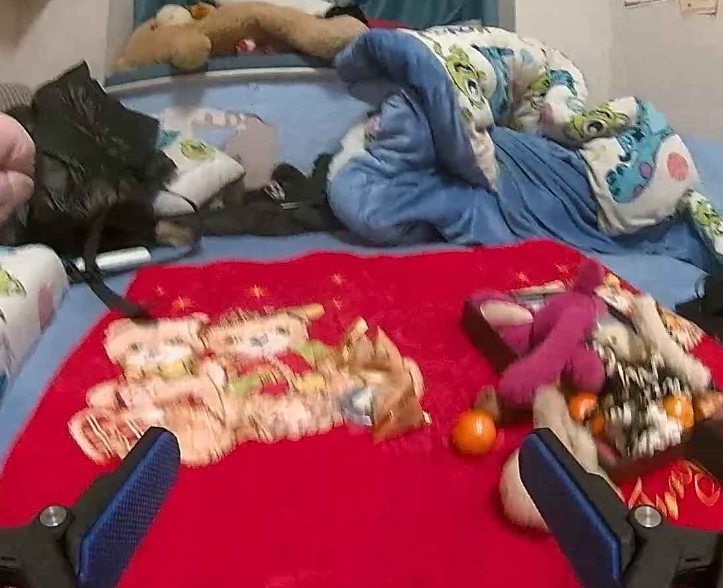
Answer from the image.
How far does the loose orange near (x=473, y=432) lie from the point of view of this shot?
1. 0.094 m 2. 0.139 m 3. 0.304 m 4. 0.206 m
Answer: 3. 0.304 m
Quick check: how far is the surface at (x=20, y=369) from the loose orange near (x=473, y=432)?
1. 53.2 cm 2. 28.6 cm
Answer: 1. 53.2 cm
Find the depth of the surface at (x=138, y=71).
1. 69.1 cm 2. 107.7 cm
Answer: 2. 107.7 cm
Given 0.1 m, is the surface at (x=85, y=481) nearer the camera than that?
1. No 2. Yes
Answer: 1. No
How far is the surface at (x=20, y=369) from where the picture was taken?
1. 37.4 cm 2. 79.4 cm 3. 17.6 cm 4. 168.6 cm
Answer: 1. 37.4 cm
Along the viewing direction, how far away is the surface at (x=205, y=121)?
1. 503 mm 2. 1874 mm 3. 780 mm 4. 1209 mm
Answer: 4. 1209 mm
